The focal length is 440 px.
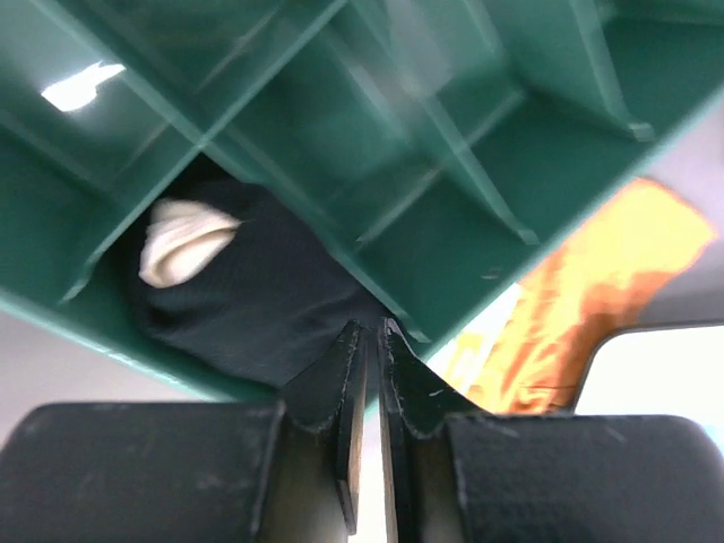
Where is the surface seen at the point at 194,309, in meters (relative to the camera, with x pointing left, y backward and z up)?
(0.055, -0.140, -0.012)

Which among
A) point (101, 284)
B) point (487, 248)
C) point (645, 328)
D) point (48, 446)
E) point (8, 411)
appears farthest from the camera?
point (645, 328)

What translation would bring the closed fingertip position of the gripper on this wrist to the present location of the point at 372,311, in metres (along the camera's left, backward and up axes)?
(-0.001, -0.022, 0.004)

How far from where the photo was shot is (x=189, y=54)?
167 mm

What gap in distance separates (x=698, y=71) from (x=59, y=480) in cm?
21.8

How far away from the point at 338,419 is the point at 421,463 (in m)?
0.03

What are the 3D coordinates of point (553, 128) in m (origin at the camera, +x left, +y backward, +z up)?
(-0.083, -0.195, 0.064)

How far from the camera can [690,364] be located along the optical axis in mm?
345

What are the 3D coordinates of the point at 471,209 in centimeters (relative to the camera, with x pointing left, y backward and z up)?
(-4.7, -20.2, 2.9)

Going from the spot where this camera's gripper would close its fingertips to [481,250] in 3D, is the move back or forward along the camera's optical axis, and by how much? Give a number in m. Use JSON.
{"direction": "forward", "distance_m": 0.038}

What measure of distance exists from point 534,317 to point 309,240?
0.723 feet

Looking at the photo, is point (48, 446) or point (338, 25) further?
point (338, 25)

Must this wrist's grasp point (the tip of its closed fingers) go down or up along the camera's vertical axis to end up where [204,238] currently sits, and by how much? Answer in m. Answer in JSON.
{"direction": "up", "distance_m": 0.030}

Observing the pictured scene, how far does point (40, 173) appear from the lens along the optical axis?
16.1 cm

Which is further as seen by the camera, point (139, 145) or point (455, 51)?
point (455, 51)

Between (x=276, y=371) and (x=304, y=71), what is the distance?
12.3 centimetres

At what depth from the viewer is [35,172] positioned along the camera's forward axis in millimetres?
159

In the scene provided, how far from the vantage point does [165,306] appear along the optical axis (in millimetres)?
141

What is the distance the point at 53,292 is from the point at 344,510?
10.2cm

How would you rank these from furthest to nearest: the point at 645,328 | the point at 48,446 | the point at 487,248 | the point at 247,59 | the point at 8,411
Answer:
the point at 645,328 > the point at 8,411 > the point at 487,248 > the point at 247,59 > the point at 48,446

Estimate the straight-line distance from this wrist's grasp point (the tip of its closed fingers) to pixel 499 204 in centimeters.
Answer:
7.5

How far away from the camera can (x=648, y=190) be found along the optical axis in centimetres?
29.4

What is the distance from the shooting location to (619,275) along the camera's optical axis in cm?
32.3

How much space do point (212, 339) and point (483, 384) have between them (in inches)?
9.75

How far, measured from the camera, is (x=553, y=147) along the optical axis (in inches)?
7.50

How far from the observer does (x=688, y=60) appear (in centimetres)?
16.9

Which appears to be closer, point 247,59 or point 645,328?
point 247,59
